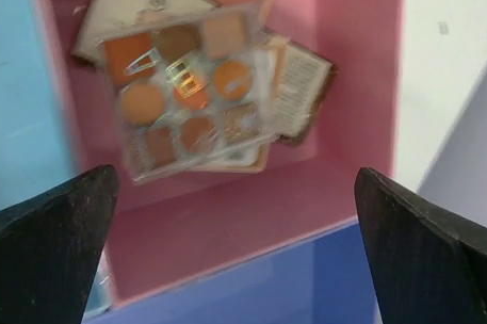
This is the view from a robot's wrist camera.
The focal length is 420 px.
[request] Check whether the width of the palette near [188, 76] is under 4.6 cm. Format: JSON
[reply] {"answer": false}
